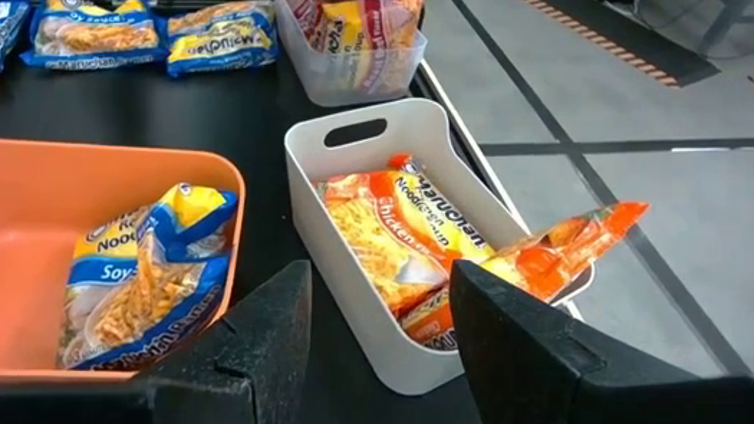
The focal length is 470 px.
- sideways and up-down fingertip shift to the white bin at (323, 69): 3.4cm to the left; 2.0cm up
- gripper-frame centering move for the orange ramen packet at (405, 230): 3.2cm to the right; 8.0cm down
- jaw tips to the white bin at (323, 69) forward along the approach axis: 37.2cm
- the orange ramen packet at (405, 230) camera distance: 34.0cm
